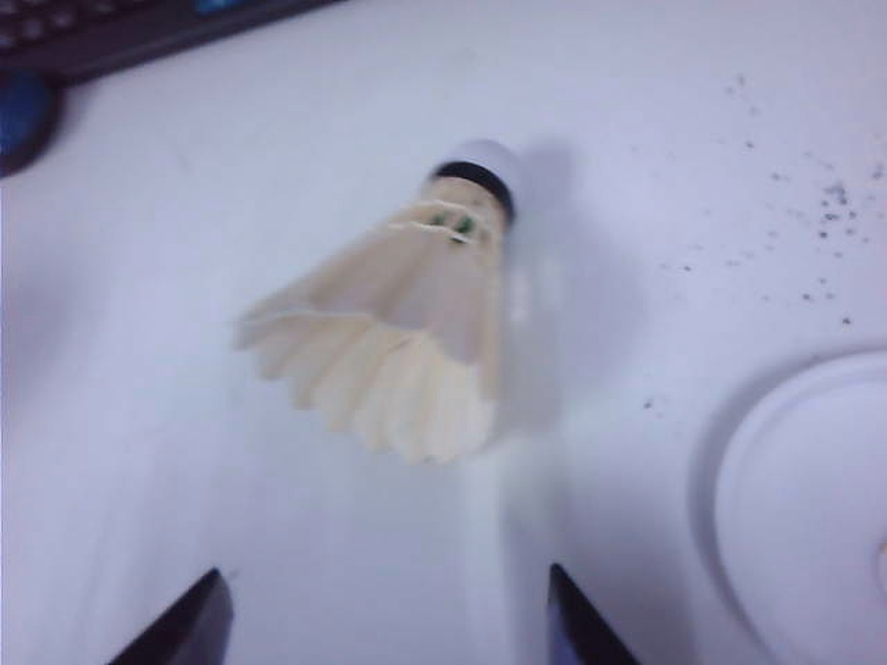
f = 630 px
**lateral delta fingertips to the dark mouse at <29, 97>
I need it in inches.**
left 7.4

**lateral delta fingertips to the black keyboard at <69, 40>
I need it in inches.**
left 6.9

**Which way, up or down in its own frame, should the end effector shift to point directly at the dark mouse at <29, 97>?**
up

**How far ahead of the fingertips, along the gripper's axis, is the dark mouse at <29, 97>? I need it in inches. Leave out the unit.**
9.2

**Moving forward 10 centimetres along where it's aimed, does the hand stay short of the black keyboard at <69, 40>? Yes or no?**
Yes

